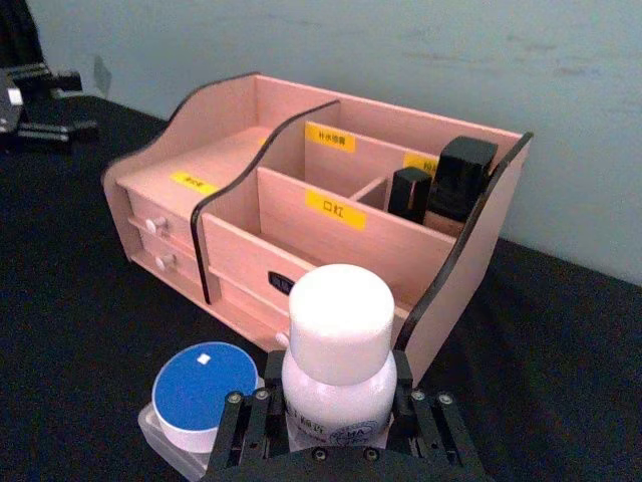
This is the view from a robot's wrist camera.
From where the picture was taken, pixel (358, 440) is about 14 centimeters away.
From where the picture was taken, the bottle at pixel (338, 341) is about 11 centimeters away.
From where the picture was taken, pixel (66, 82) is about 38 centimeters away.
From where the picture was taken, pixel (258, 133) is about 42 centimeters away.
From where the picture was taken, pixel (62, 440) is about 23 centimeters away.
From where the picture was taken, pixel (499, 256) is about 39 centimeters away.
